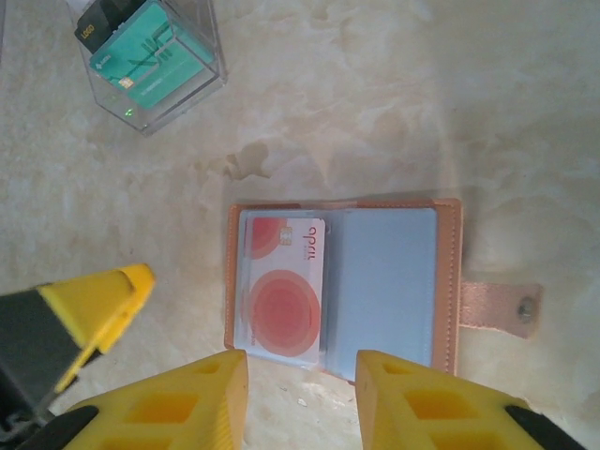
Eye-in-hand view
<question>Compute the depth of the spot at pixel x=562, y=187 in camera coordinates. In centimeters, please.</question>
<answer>16.6</answer>
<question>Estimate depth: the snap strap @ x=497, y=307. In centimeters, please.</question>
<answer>17.8</answer>
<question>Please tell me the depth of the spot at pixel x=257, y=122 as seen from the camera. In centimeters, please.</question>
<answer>26.7</answer>
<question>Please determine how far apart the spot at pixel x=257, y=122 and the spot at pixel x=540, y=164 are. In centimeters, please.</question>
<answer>17.9</answer>
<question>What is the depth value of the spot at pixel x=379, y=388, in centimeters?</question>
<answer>7.0</answer>
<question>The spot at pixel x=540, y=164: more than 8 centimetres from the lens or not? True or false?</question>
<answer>true</answer>
